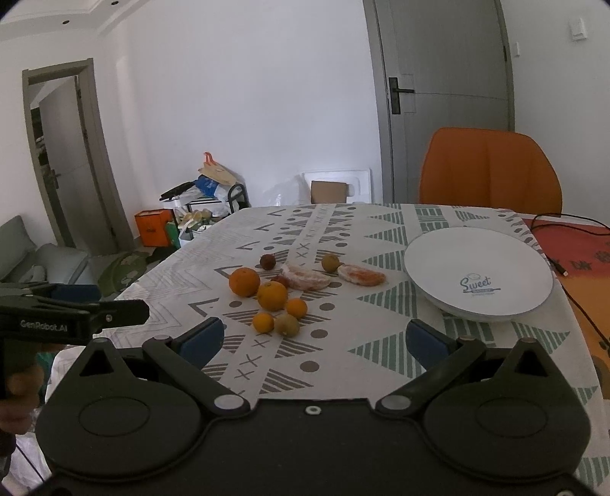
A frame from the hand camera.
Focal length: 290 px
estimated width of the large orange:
1.7 in
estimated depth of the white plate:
13.5 in
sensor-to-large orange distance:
14.5 in
